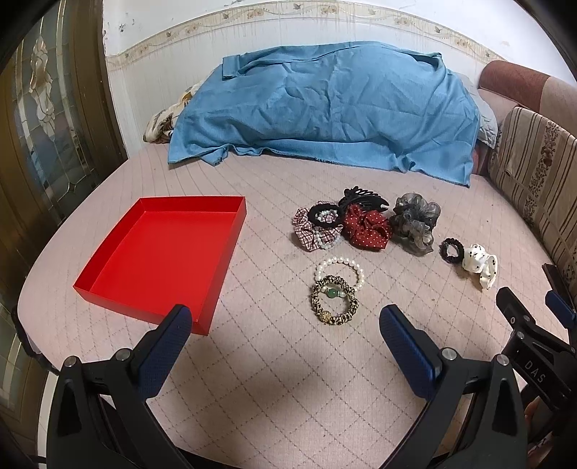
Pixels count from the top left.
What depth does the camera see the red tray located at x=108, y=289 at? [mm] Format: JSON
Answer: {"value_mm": 256}
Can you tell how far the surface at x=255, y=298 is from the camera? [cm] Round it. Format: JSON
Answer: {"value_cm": 27}
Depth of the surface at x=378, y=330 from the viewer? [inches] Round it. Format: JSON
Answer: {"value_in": 9}
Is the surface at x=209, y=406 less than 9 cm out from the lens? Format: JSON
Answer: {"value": false}
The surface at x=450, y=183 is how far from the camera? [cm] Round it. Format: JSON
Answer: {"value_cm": 49}
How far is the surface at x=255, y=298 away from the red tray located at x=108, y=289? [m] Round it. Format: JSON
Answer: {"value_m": 0.24}
